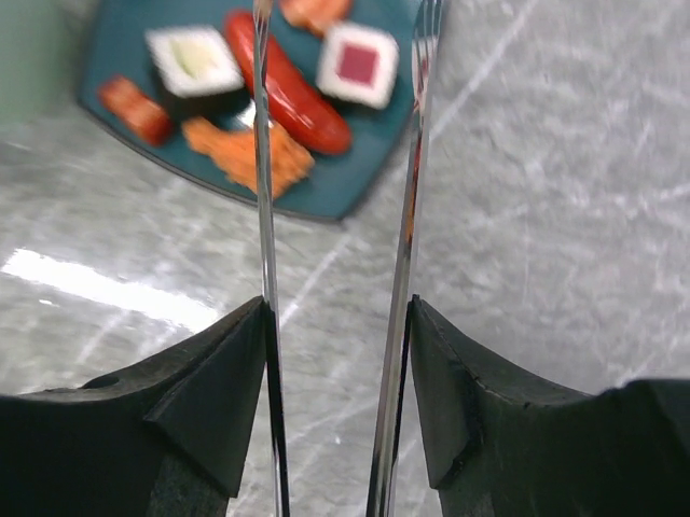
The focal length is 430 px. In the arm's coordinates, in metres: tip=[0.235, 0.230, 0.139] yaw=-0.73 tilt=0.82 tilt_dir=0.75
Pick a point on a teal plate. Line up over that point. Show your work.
Teal plate: at (339, 182)
Going straight down, the gripper lands at: (326, 273)
Gap right in the image ≈ 0.007 m
Gap up in the image ≈ 0.057 m
Image right, in the arm's axes = (cos(yaw), sin(yaw)) = (cos(-0.73), sin(-0.73)) = (0.745, -0.667)
Image up, in the arm's axes = (-sin(yaw), cos(yaw)) = (0.667, 0.745)
Move = gap right · image right + gap up · image up = 0.007 · (0.745, -0.667) + 0.057 · (0.667, 0.745) = (0.043, 0.038) m
Goal = tip + move = (0.235, 0.230) + (0.043, 0.038) = (0.278, 0.268) m
Distance to move = √(0.043² + 0.038²) = 0.057 m
Lined up before the move (within 0.02 m)? 0.057 ≥ 0.02, so no
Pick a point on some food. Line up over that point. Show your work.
Food: at (358, 64)
Going straight down, the gripper lands at: (326, 273)
Gap right in the image ≈ 0.016 m
Gap up in the image ≈ 0.122 m
Image right, in the arm's axes = (cos(yaw), sin(yaw)) = (cos(-0.73), sin(-0.73)) = (0.745, -0.667)
Image up, in the arm's axes = (-sin(yaw), cos(yaw)) = (0.667, 0.745)
Move = gap right · image right + gap up · image up = 0.016 · (0.745, -0.667) + 0.122 · (0.667, 0.745) = (0.093, 0.080) m
Goal = tip + move = (0.235, 0.230) + (0.093, 0.080) = (0.328, 0.310) m
Distance to move = √(0.093² + 0.080²) = 0.123 m
Lined up before the move (within 0.02 m)? 0.123 ≥ 0.02, so no
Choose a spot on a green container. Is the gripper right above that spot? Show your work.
Green container: at (35, 31)
Going straight down, the gripper lands at: (326, 273)
Gap right in the image ≈ -0.158 m
Gap up in the image ≈ 0.134 m
Image right, in the arm's axes = (cos(yaw), sin(yaw)) = (cos(-0.73), sin(-0.73)) = (0.745, -0.667)
Image up, in the arm's axes = (-sin(yaw), cos(yaw)) = (0.667, 0.745)
Move = gap right · image right + gap up · image up = -0.158 · (0.745, -0.667) + 0.134 · (0.667, 0.745) = (-0.028, 0.205) m
Goal = tip + move = (0.235, 0.230) + (-0.028, 0.205) = (0.207, 0.435) m
Distance to move = √((-0.028)² + 0.205²) = 0.207 m
Lined up (within 0.02 m)? 0.207 ≥ 0.02, so no
